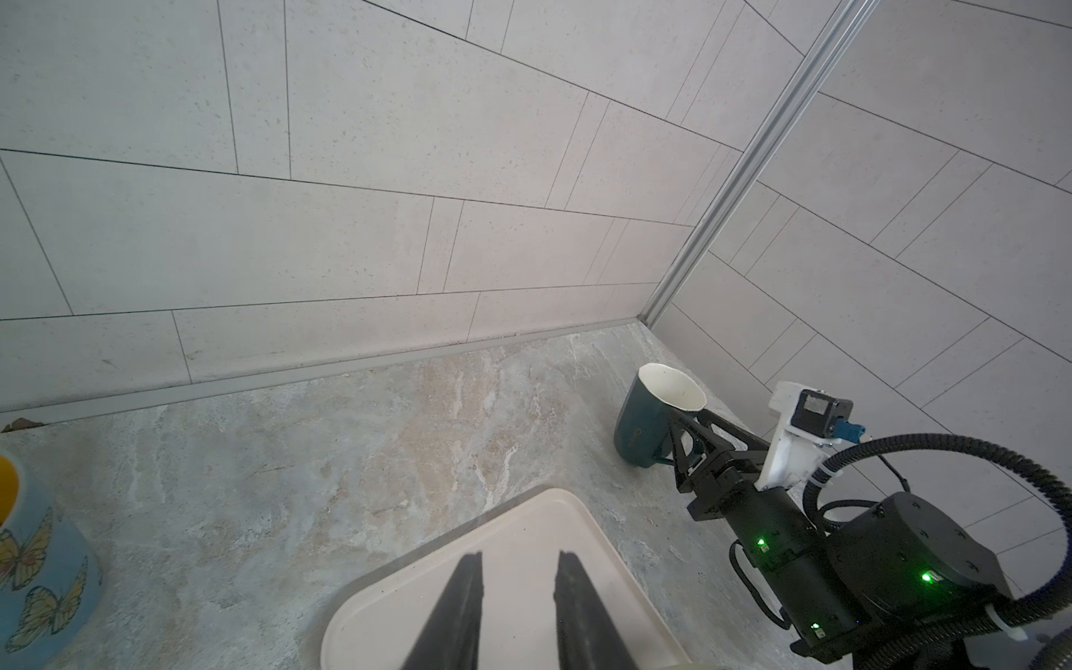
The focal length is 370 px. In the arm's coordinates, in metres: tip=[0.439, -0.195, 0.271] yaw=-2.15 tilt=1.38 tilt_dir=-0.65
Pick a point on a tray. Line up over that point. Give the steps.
Tray: pixel (405, 608)
Where the gripper would land: below the image
Gap right in the image ≈ -0.008 m
Gap up in the image ≈ 0.081 m
Image right, in the arm's axes = (cos(yaw), sin(yaw)) = (cos(-2.15), sin(-2.15)) = (-0.547, -0.837)
Image up, in the arm's axes = (-sin(yaw), cos(yaw)) = (0.837, -0.547)
Move = gap right · image right + gap up · image up = -0.008 · (-0.547, -0.837) + 0.081 · (0.837, -0.547) = (0.072, -0.038) m
Goal = tip + move = (0.439, -0.195) + (0.072, -0.038) = (0.511, -0.233) m
Length of the move = √(0.072² + (-0.038)²) = 0.081 m
Lined up before the move (within 0.02 m)? 0.081 ≥ 0.02, so no
